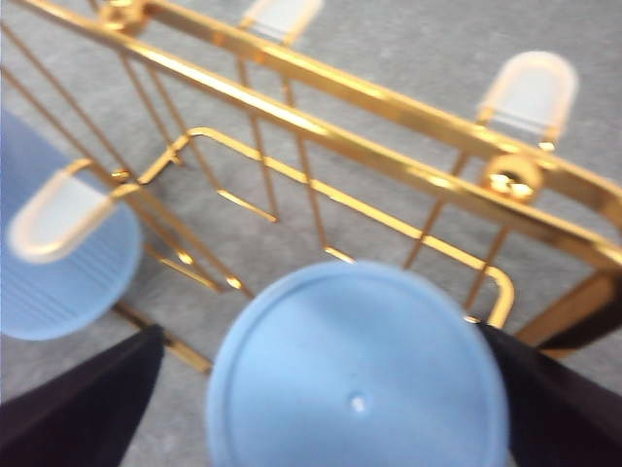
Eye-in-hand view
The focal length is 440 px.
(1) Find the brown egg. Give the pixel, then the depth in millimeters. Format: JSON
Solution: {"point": null, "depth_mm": null}
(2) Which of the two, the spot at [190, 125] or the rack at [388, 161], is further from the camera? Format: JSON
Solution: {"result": "spot at [190, 125]"}
